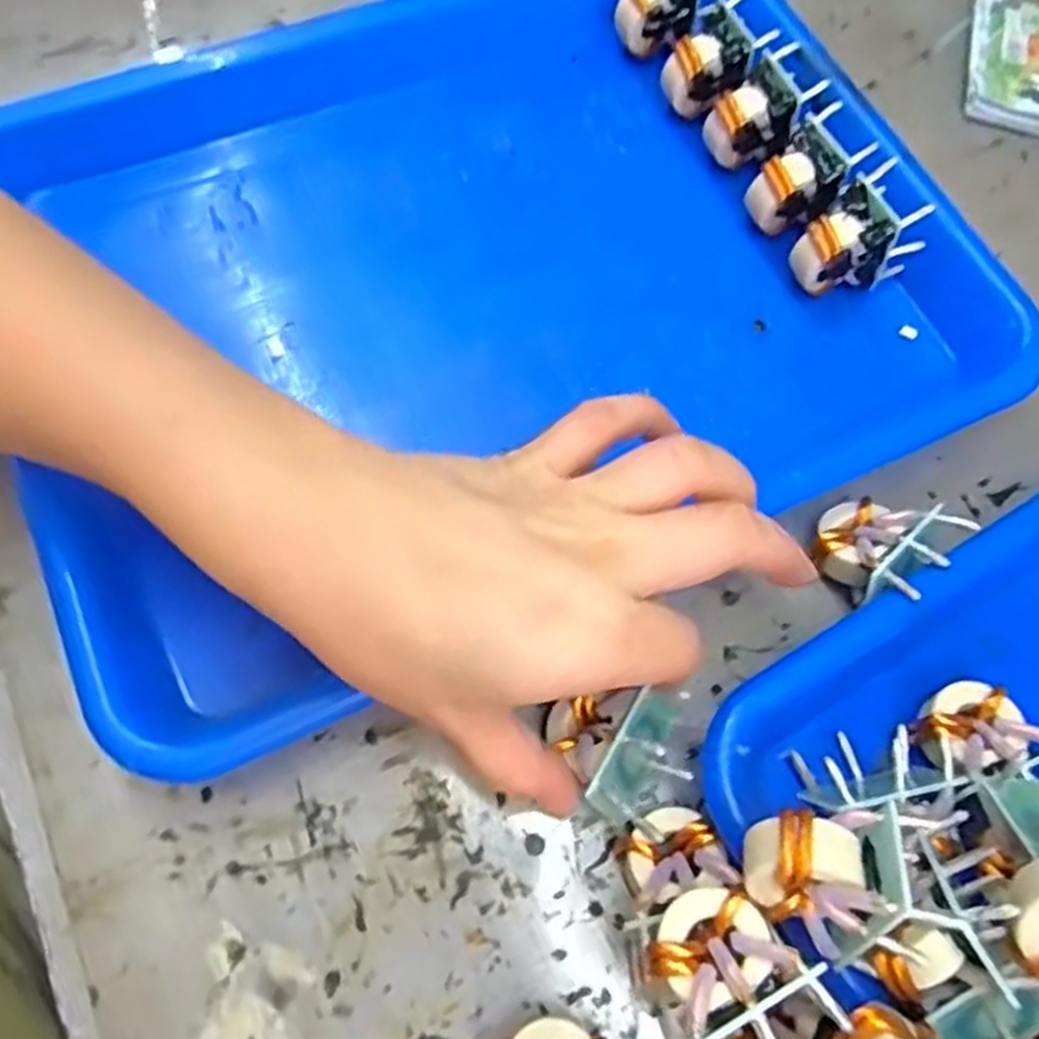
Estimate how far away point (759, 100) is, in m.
0.309
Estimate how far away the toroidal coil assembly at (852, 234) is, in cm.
30.2
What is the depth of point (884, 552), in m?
0.249
